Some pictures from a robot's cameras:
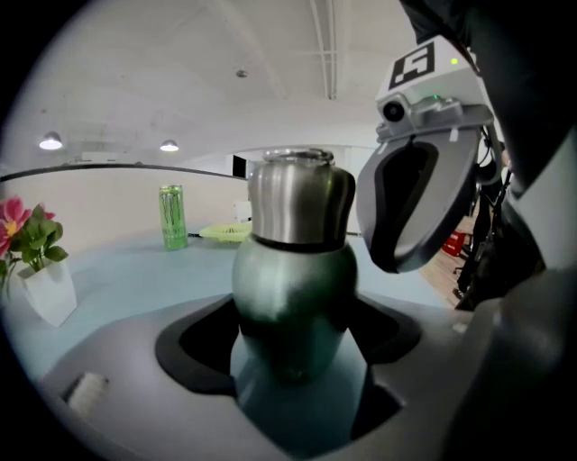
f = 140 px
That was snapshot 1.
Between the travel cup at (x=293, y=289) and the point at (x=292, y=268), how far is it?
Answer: 0.4 inches
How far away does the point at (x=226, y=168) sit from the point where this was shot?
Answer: 153.4 inches
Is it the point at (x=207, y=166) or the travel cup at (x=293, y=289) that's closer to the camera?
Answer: The travel cup at (x=293, y=289)
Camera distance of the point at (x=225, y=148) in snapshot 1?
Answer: 136.8 inches
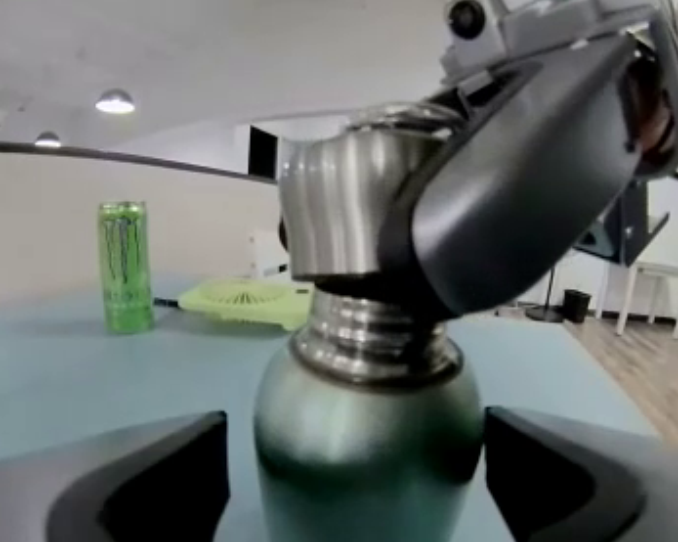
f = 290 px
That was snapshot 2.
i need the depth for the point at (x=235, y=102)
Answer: 146.0 inches
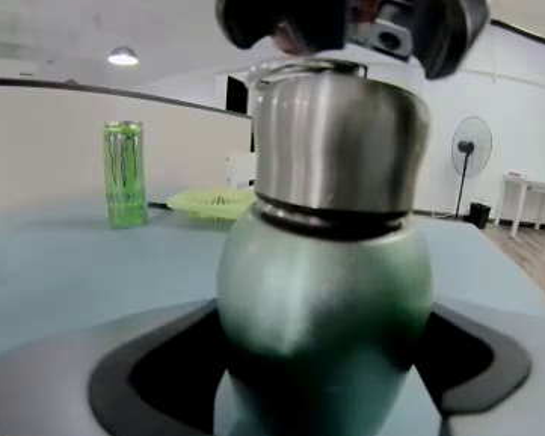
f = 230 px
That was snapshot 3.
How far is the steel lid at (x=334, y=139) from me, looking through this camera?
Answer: 2.4 inches
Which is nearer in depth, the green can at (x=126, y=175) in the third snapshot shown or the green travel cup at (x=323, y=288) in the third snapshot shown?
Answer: The green travel cup
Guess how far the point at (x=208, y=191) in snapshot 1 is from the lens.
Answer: 27.0 inches
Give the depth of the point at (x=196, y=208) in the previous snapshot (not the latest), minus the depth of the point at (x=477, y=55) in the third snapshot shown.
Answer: -41.7 inches
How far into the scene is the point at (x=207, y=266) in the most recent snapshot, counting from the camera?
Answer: 8.9 inches
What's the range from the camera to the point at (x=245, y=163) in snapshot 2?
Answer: 162.9 inches
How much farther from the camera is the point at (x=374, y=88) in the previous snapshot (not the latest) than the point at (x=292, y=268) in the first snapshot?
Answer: 120.0 inches
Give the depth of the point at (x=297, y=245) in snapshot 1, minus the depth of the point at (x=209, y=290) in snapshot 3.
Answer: -4.7 inches
